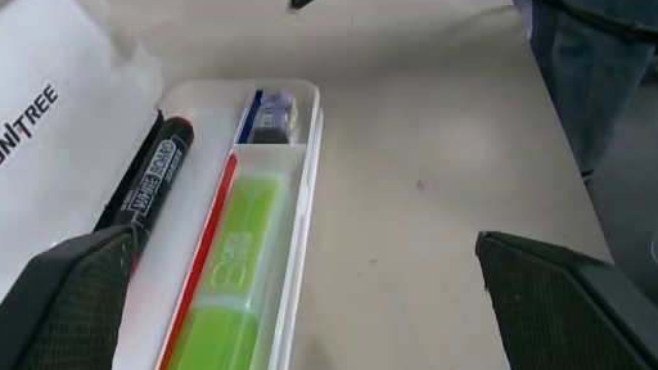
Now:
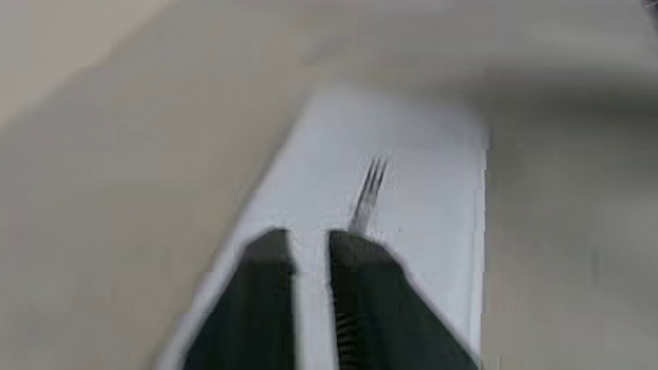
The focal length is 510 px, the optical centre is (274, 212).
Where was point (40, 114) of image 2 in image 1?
out of view
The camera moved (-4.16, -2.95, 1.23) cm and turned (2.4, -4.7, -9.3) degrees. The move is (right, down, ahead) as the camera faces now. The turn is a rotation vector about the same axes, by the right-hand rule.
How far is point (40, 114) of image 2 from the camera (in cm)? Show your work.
Same point in image 1: out of view, so can't triangulate
Depth ≈ 32.5 cm
